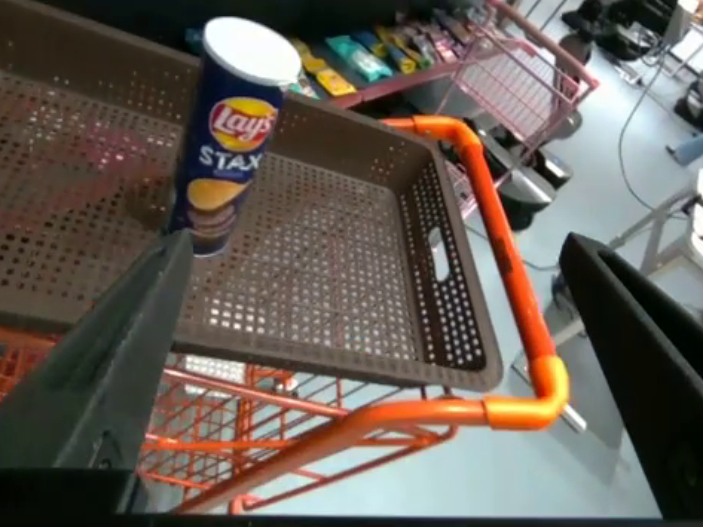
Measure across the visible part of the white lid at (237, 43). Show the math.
Actual size: about 7.0 cm
Edges: (205, 28), (297, 73)
Apparent size = sqrt((297 - 205)^2 + (73 - 28)^2) = 102 px
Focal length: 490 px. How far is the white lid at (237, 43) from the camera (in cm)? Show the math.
Distance = focal length * actual size / apparent size = 490 * 7.0 / 102 = 33.6 cm
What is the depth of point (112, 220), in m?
0.457
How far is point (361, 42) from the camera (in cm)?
153.8
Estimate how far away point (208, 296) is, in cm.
44.9
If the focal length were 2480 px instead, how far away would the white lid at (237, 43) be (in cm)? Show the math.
Distance = focal length * actual size / apparent size = 2480 * 7.0 / 102 = 170.2 cm
